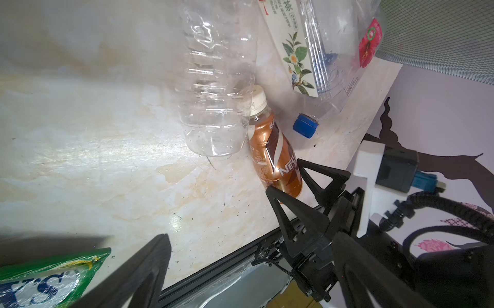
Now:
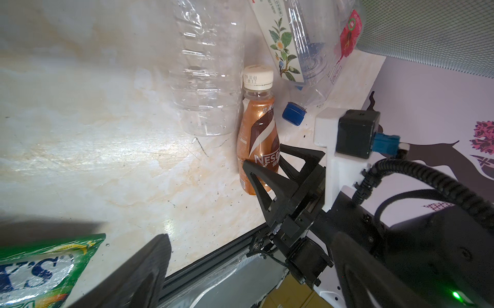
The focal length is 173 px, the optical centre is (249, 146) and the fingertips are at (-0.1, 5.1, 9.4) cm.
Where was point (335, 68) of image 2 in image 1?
[352, 80]
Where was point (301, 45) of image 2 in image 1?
[317, 58]
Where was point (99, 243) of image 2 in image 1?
[104, 258]
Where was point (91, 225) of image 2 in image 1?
[96, 239]
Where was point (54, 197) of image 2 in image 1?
[60, 214]
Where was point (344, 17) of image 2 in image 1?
[363, 27]
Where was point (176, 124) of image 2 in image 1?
[184, 139]
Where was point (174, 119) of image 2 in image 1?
[181, 134]
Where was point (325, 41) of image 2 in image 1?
[342, 53]
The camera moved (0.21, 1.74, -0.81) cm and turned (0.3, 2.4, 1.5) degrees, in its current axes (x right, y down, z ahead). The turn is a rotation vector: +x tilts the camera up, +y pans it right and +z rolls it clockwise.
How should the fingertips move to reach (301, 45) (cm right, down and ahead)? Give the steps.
Match in image 1: (317, 58)
Lens distortion: small
Corrected for the turn = (317, 58) rotated by (-0.3, -2.4, -1.5) degrees = (306, 59)
Shift in y = 59 - 45 = 14 px
Pixels from centre = 59 - 146 = -87 px
Depth = (focal length · move down - pixels from centre · move ahead) / shift = (173 · 1.74 - (-87) · (-0.81)) / 14 = (301.02 - 70.47) / 14 = 230.55 / 14 = 16.5 cm
Right of the camera ≈ 4.9 cm
Down from the camera ≈ -9.1 cm
Offset = (right, down, depth) - fingertips = (4.9, -9.1, 16.5) - (-0.1, 5.1, 9.4) = (5.0, -14.2, 7.1) cm
Between the fingers? no
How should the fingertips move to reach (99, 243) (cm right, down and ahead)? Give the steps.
Match in image 1: (104, 258)
Lens distortion: small
Corrected for the turn = (104, 258) rotated by (-0.3, -2.4, -1.5) degrees = (94, 267)
Shift in y = 267 - 243 = 24 px
Pixels from centre = 267 - 146 = 121 px
Depth = (focal length · move down - pixels from centre · move ahead) / shift = (173 · 1.74 - 121 · (-0.81)) / 24 = (301.02 - (-98.01)) / 24 = 399.03 / 24 = 16.6 cm
Right of the camera ≈ -14.5 cm
Down from the camera ≈ 8.8 cm
Offset = (right, down, depth) - fingertips = (-14.5, 8.8, 16.6) - (-0.1, 5.1, 9.4) = (-14.4, 3.7, 7.2) cm
Between the fingers? no
